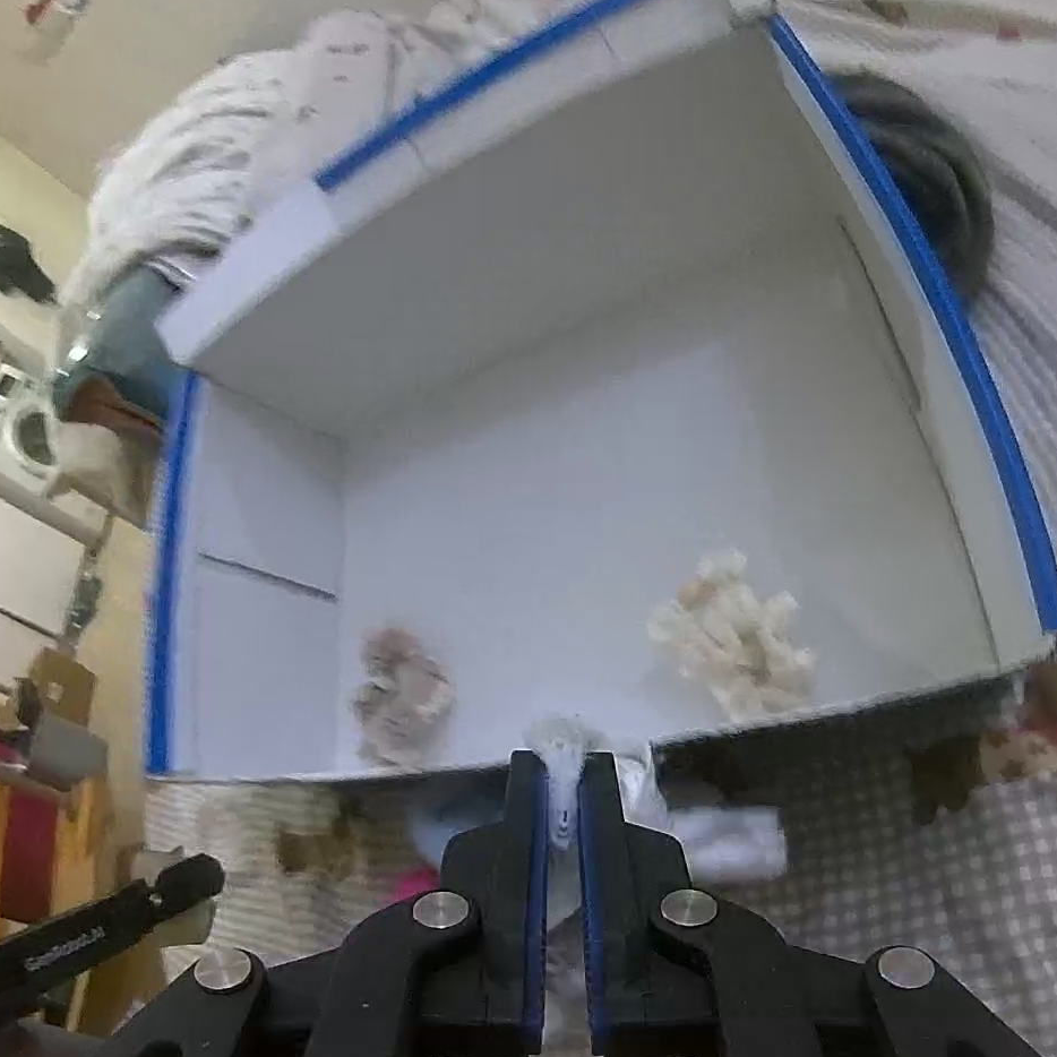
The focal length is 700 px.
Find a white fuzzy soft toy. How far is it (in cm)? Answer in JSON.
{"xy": [727, 637], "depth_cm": 23.5}
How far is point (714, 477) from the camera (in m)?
0.28
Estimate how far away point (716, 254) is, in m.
0.29
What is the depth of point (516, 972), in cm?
7.2
